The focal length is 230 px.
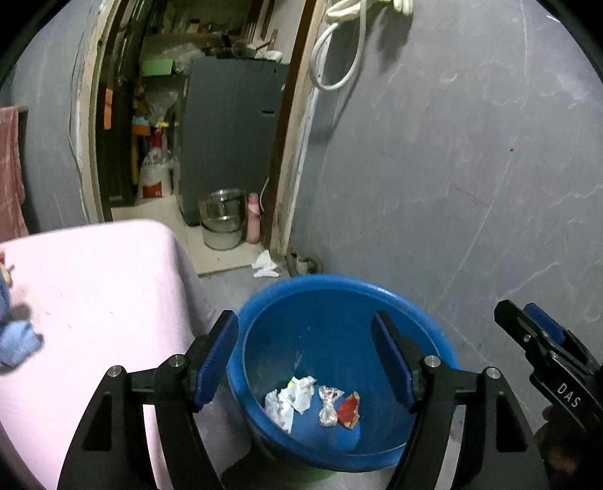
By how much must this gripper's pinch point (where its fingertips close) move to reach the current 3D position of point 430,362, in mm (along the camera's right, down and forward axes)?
(48, 5, -61)

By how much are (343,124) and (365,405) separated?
2.633 ft

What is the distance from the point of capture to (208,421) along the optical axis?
4.28 inches

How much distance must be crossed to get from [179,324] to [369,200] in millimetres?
641

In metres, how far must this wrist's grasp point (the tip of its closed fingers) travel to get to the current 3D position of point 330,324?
0.250

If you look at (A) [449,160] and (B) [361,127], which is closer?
(A) [449,160]

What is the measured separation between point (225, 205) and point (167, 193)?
803mm

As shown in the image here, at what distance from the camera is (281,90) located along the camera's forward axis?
914mm

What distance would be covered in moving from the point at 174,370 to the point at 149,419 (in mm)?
58

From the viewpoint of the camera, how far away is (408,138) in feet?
1.665

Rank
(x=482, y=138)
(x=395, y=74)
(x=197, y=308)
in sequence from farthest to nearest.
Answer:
(x=395, y=74)
(x=482, y=138)
(x=197, y=308)

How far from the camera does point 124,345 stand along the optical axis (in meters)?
0.108

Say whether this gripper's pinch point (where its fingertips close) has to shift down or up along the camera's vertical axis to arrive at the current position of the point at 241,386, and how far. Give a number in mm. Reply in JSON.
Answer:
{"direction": "down", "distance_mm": 78}

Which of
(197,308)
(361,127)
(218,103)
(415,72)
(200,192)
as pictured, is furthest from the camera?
(200,192)

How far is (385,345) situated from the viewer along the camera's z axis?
0.091m

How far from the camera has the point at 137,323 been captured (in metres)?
0.124

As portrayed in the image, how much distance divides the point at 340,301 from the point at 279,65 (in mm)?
1095

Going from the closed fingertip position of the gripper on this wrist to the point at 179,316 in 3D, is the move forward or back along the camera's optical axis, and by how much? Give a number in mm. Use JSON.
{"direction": "forward", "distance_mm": 19}

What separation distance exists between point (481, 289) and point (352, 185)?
1.638ft

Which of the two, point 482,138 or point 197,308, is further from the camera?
point 482,138

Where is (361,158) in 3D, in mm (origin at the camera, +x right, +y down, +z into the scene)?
(182, -299, 663)

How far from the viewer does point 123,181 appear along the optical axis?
41.59 inches

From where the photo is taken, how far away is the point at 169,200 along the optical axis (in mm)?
1290

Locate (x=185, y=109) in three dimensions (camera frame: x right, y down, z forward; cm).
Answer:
(-49.7, -61.3, 74.1)

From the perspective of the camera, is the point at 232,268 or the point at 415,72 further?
the point at 232,268

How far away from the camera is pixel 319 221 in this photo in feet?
2.989

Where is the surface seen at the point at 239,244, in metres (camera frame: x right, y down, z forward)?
(-0.294, -0.048, 1.045)
